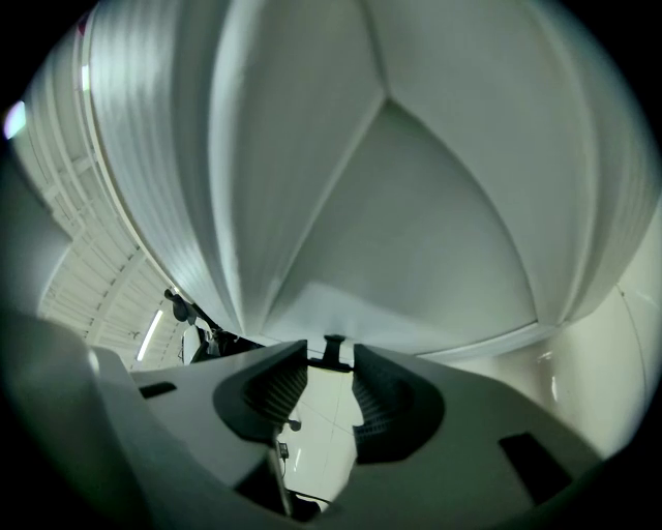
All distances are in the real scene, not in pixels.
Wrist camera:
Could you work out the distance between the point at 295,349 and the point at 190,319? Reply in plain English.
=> A string stretched from the point at 295,349 to the point at 190,319 would measure 139.3 centimeters.
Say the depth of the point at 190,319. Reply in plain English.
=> The camera is separated from the point at 190,319 by 90.9 centimeters.
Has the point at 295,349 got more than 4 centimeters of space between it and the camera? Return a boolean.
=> true
